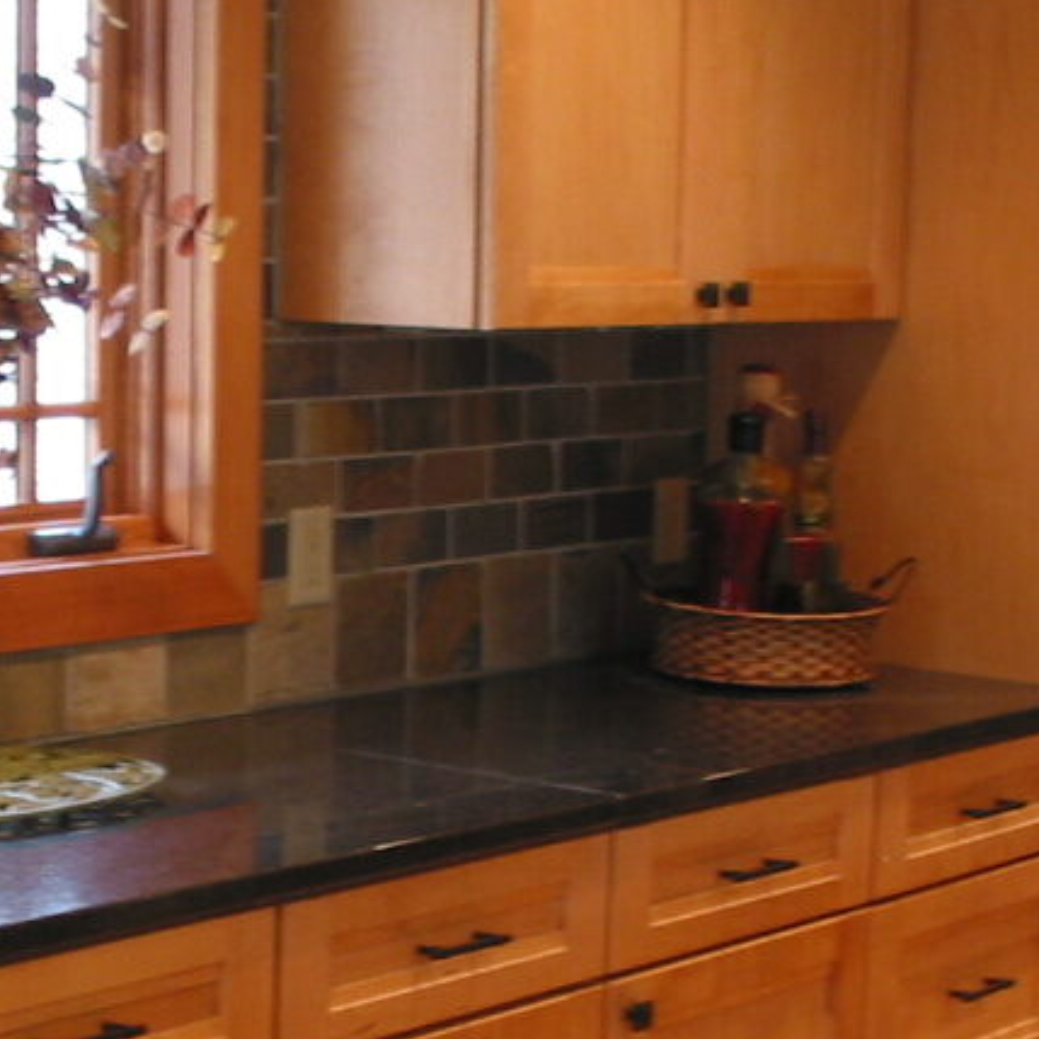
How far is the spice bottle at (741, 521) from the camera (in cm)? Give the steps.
Endpoints: (757, 408), (728, 612)
True size ≈ 26.5 cm
Size in the image = √((757 - 728)² + (612 - 408)²) = 206 px
Focal length ≈ 3070 px
Distance from the camera = focal length × true size / size in the image = 3070 × 26.5 / 206 = 394.9 cm
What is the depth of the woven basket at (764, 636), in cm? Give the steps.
Endpoints: (648, 607), (912, 574)
True size ≈ 33.4 cm
Size in the image = √((912 - 648)² + (607 - 574)²) = 266 px
Distance from the camera = focal length × true size / size in the image = 3070 × 33.4 / 266 = 385.5 cm
